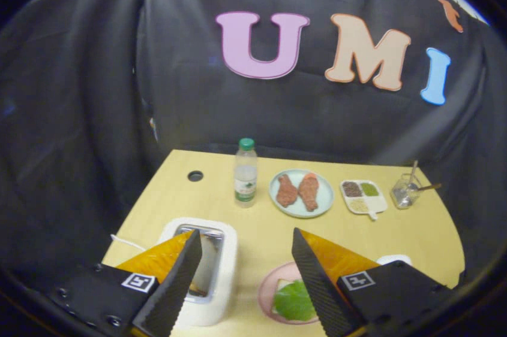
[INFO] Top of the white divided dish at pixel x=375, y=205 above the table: 17 millimetres
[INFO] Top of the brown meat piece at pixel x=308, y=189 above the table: 28 millimetres
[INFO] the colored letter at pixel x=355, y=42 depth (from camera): 532 millimetres
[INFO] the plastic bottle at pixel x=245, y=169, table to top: 230 millimetres
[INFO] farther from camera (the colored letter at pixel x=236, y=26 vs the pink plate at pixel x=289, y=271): the colored letter
